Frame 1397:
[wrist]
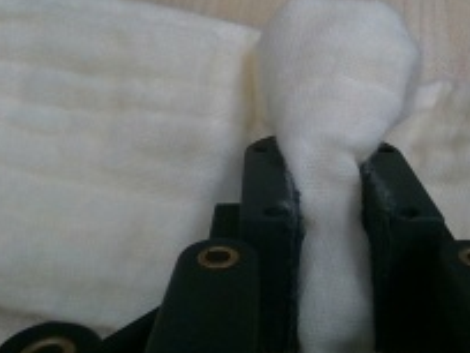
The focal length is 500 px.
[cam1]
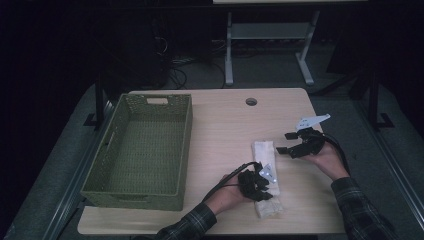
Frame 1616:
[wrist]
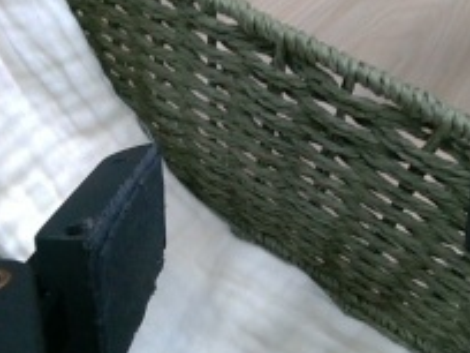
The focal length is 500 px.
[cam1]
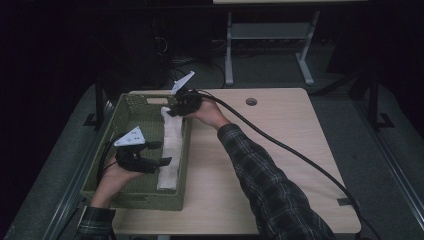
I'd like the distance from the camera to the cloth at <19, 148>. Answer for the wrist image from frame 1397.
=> 12.0 cm
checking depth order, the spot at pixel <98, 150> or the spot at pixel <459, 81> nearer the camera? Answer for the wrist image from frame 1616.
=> The spot at pixel <98, 150>
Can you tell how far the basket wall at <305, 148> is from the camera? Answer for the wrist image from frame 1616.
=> 16.9 cm
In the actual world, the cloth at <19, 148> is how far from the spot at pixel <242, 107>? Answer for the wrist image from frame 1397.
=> 5.4 cm
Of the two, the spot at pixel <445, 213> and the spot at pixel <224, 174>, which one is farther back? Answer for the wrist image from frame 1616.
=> The spot at pixel <224, 174>
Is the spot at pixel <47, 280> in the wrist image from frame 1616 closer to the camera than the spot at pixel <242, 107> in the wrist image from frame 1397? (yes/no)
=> Yes
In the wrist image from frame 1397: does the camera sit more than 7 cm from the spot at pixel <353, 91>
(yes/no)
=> Yes
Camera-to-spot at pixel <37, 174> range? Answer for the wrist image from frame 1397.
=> 11.8 cm
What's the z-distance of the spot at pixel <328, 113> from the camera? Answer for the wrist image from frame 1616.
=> 15.2 cm
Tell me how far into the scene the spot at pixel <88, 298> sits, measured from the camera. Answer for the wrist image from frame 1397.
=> 11.0 cm
